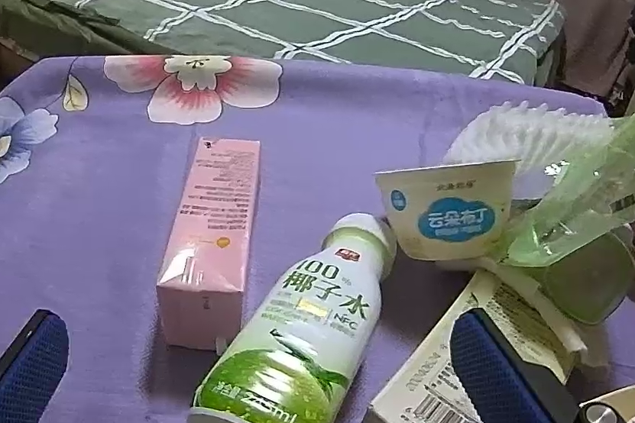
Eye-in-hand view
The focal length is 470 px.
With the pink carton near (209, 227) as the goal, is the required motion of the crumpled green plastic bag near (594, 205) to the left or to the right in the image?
Left
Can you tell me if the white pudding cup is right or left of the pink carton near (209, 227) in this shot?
Right
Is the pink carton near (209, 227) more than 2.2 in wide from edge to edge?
No
